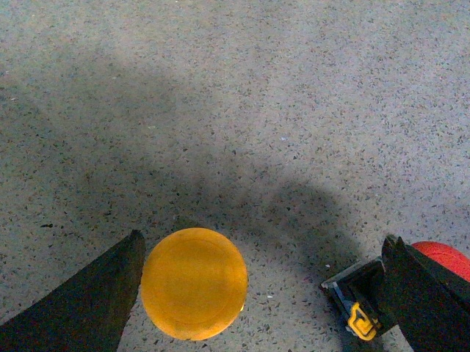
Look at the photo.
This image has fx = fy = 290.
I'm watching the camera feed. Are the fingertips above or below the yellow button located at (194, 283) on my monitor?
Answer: above
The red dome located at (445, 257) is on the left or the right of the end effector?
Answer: right
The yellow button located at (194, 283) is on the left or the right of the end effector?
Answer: left
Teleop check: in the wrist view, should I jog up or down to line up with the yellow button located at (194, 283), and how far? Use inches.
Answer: down by 0.5
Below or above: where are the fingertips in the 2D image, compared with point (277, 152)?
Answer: below
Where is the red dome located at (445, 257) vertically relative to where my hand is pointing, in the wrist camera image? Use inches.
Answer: down by 0.6
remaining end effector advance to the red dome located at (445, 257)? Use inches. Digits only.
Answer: 0.3
